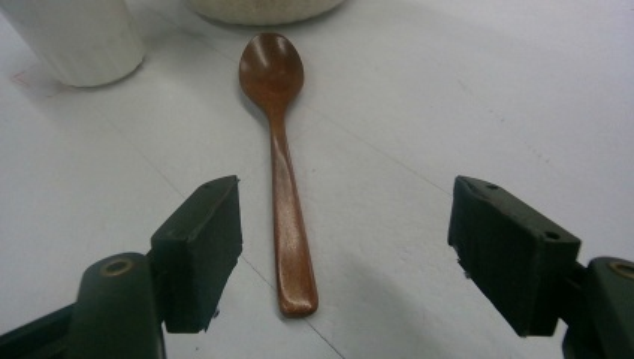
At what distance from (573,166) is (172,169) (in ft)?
0.73

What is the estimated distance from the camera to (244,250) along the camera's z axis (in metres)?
0.15

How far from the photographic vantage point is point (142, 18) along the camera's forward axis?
277 millimetres

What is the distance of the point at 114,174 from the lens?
17.7cm

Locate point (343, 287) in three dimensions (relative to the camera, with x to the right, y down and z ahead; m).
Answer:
(0.012, 0.047, 0.140)

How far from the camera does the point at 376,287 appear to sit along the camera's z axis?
14.0 centimetres

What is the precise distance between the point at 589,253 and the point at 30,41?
1.044 ft

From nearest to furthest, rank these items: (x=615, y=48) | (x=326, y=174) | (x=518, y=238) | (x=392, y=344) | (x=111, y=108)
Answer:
(x=518, y=238) → (x=392, y=344) → (x=326, y=174) → (x=111, y=108) → (x=615, y=48)

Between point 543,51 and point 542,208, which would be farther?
point 543,51

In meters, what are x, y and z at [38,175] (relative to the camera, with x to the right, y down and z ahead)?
(-0.152, -0.002, 0.176)

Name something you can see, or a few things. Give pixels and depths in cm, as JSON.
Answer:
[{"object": "spoon", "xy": [289, 186], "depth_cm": 16.5}, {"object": "small white cup", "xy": [75, 38], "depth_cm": 18.9}]

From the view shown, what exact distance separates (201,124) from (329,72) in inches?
3.73

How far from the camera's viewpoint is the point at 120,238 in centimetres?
15.5

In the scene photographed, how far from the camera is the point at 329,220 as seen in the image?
159mm

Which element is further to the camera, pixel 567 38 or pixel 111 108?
pixel 567 38

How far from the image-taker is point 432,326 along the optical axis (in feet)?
0.43

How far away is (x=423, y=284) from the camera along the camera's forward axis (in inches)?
5.55
